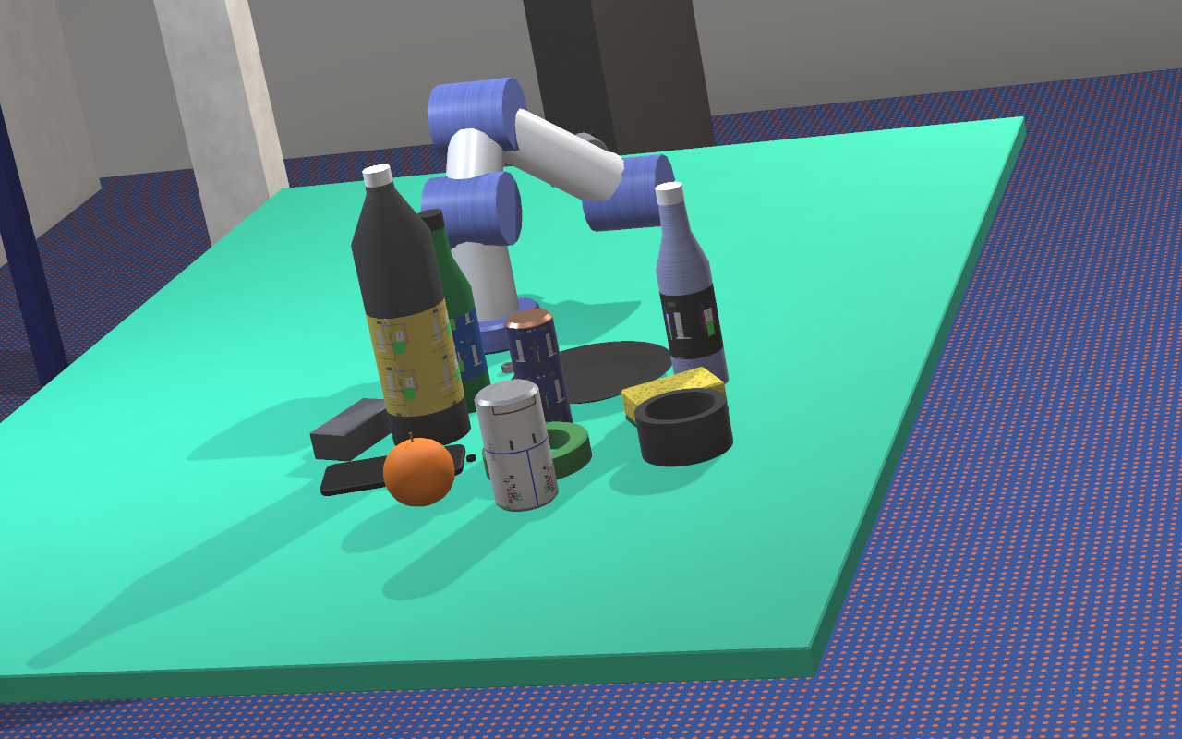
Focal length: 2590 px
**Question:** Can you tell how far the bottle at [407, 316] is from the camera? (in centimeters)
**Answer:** 280 cm

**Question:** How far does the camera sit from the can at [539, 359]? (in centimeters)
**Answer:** 278 cm

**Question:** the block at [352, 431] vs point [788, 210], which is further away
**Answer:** point [788, 210]

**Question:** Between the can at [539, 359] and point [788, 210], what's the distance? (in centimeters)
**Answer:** 77 cm

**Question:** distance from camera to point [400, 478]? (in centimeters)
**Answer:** 266 cm

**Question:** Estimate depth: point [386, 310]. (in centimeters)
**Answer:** 280 cm

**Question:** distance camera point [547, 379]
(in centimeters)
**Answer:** 279 cm

